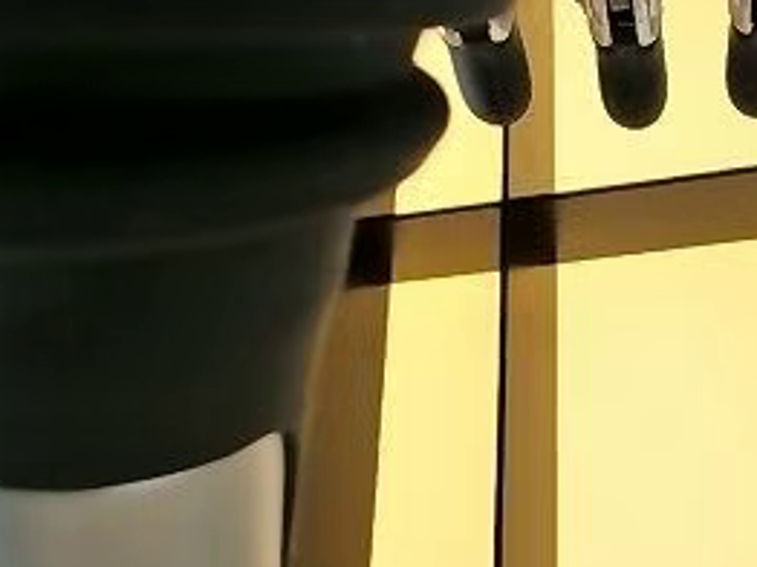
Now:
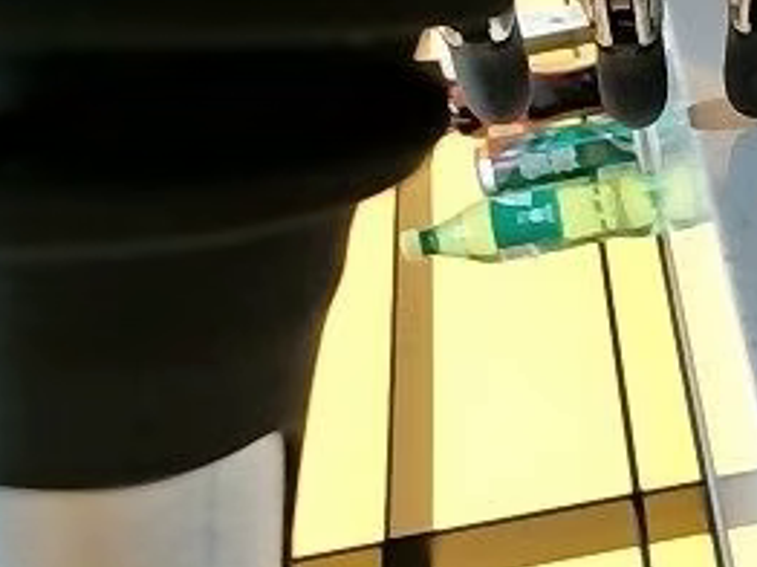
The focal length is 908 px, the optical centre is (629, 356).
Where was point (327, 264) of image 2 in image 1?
on the gripper
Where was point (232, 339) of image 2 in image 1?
on the gripper
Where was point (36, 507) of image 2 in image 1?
on the gripper
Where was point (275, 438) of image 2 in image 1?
on the gripper
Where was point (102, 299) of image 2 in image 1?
on the gripper
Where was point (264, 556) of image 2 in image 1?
on the gripper
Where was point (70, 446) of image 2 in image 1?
on the gripper
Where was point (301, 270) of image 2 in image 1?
on the gripper
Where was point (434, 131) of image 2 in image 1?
on the gripper
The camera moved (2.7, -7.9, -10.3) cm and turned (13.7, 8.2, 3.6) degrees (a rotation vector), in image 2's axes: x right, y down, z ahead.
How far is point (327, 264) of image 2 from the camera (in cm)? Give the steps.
Same point in image 1: it moves with the camera, so can't triangulate
Depth: about 6.4 cm
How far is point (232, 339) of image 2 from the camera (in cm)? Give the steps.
Same point in image 1: it moves with the camera, so can't triangulate
Depth: about 6.2 cm
